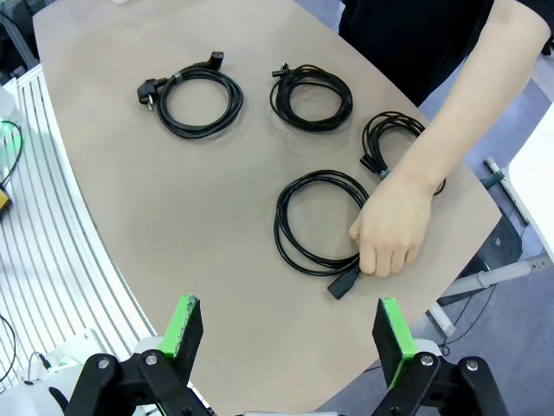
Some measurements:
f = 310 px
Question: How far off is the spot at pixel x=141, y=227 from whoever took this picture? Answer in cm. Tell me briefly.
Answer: Roughly 42.7 cm from the viewpoint.

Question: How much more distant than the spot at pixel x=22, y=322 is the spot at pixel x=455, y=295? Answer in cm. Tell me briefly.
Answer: About 72.0 cm.

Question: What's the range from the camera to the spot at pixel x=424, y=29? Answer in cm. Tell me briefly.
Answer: It's 50.6 cm away.

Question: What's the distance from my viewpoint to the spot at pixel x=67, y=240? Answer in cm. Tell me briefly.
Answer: 54.3 cm.

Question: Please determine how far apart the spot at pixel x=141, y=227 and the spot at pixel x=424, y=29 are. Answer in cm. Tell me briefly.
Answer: 64.5 cm or so.

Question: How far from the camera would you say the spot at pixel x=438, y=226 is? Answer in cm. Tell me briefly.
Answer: It's about 47.6 cm away.

